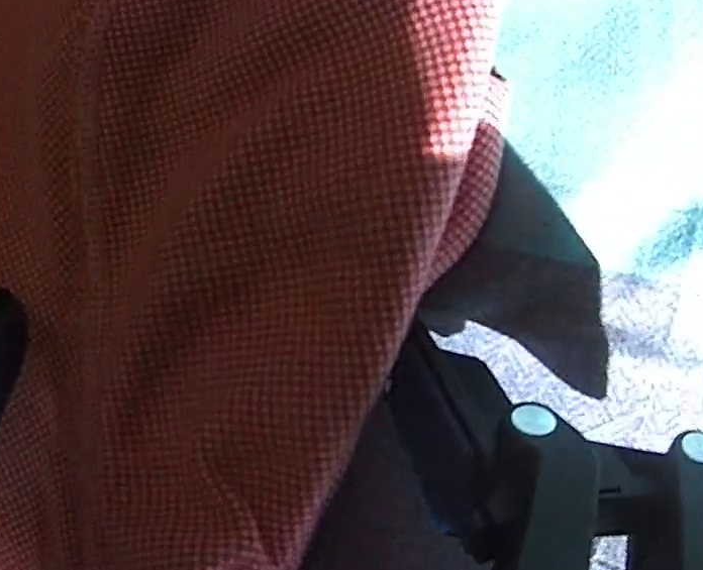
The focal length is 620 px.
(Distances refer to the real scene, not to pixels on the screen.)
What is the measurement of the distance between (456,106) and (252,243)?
3.9 centimetres

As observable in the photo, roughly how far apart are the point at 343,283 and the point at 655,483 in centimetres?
5.8

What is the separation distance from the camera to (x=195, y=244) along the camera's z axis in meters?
0.099

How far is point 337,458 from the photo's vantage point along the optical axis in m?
0.093

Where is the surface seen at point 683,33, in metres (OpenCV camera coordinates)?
(0.065, -0.041, 0.098)

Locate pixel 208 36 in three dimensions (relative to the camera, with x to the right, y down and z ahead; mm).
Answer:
(-25, -44, 102)

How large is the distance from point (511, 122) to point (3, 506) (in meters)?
0.122

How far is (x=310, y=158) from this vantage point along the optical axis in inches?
3.75

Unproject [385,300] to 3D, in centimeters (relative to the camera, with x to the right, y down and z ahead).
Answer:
(0.5, 0.2, 9.5)

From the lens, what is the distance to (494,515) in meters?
0.077

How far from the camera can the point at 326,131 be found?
0.095 metres

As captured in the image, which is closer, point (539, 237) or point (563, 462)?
point (563, 462)

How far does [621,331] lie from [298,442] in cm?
5.8

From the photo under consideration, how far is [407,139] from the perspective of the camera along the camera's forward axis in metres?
0.093

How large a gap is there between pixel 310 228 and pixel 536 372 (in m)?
0.050

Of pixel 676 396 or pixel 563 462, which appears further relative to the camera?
pixel 676 396

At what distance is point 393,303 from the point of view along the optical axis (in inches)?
3.73

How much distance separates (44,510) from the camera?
105 mm

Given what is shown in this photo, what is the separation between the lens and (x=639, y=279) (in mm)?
103
